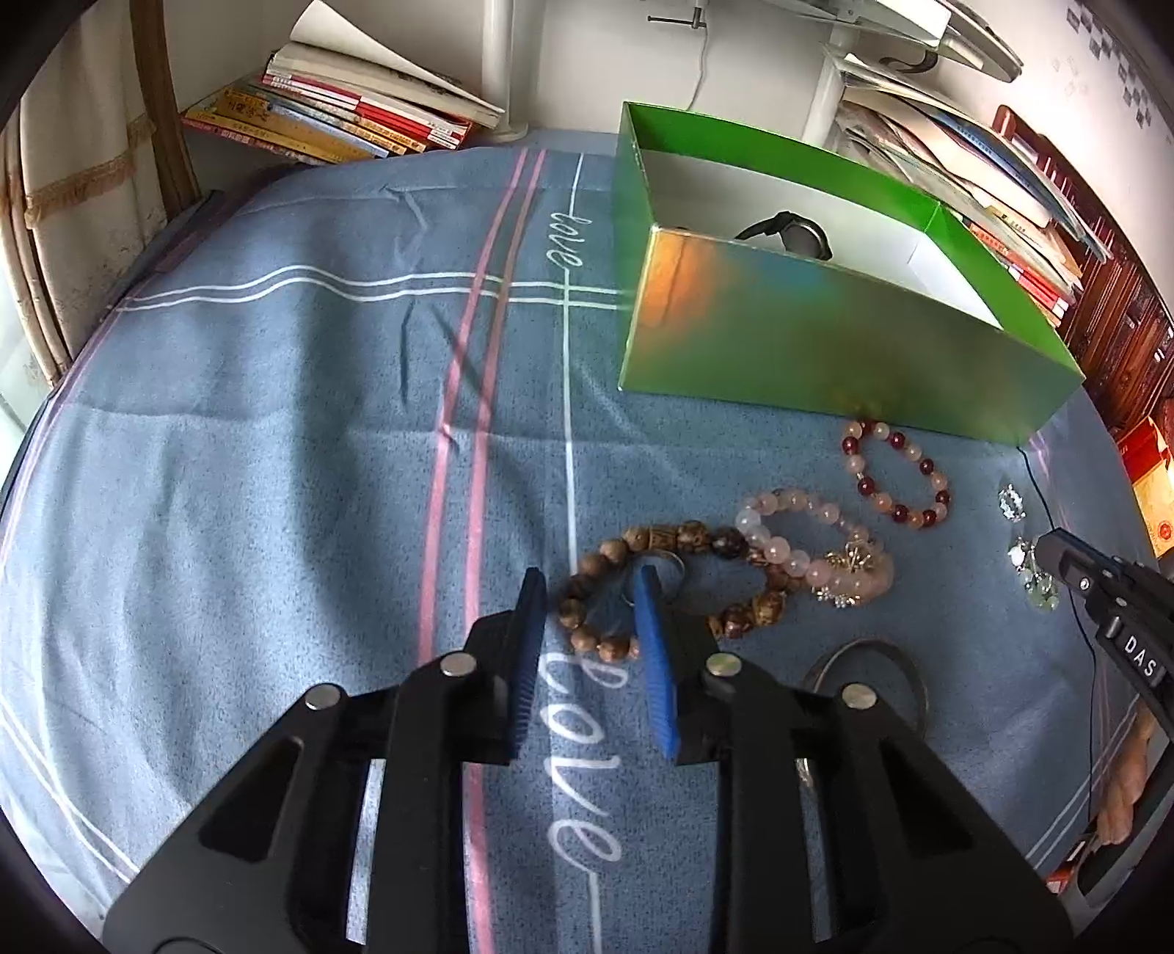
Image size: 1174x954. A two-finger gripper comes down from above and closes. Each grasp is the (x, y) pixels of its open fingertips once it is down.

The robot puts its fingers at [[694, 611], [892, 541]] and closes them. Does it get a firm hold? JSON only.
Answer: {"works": true}

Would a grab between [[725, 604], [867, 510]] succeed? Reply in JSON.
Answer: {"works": false, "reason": "slips"}

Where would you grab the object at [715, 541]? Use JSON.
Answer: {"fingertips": [[695, 614], [890, 539]]}

